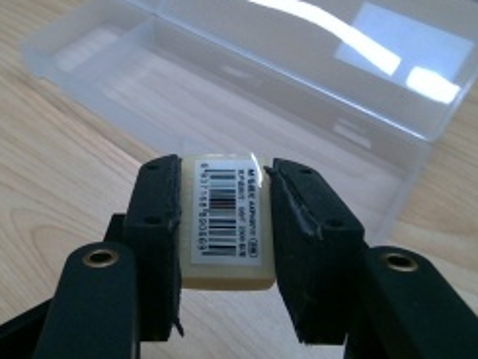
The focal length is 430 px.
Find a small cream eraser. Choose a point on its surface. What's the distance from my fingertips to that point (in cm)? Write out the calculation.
Where the fingertips would meet: pixel (224, 204), depth ≈ 11.2 cm
Small cream eraser: pixel (227, 244), depth ≈ 9.3 cm
Forward = object depth − fingertip depth = 9.3 − 11.2 = -1.9 cm
Right of the fingertips ≈ -0.1 cm
Down from the fingertips ≈ 0.8 cm
Straight-line distance = √(forward² + right² + down²) = √((-1.9)² + (-0.1)² + 0.8²) = 2.1 cm
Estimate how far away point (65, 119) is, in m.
0.228
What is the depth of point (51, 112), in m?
0.231
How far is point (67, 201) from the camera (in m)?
0.196
